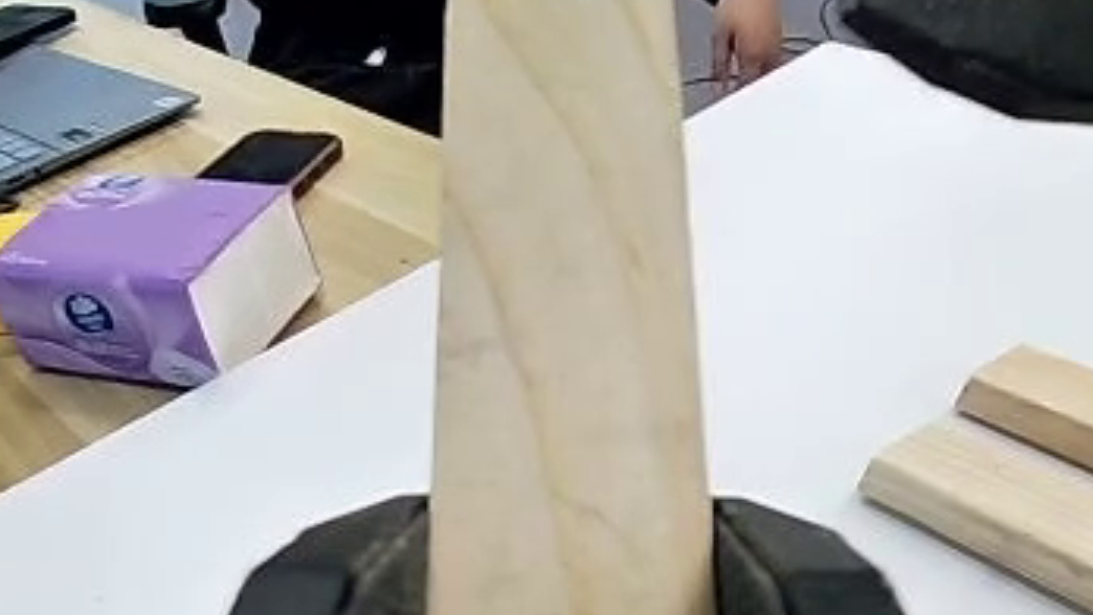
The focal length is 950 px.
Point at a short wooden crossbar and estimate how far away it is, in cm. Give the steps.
Position in the image: (566, 327)
Opposite edges: (435, 392), (698, 392)
Apparent size = 698 - 435 = 263 px
Actual size ~ 2.6 cm
Distance from the camera = focal length * actual size / apparent size = 950 * 2.6 / 263 = 9.4 cm
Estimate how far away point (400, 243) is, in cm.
56.0
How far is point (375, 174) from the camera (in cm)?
62.5
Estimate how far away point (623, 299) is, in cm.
9.8
